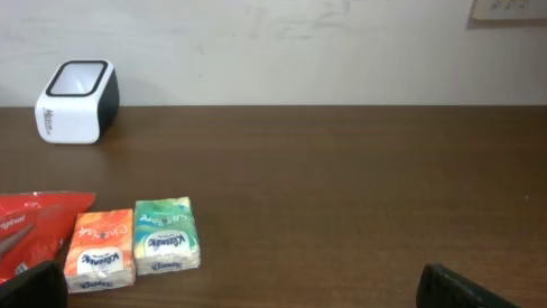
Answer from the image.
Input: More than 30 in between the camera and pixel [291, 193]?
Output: No.
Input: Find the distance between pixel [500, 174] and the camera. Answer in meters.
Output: Roughly 0.466 m.
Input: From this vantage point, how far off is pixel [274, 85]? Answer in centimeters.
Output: 62.0 cm, roughly.
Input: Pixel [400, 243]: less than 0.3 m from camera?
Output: No.
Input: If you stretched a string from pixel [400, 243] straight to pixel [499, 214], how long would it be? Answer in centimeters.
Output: 12.5 cm
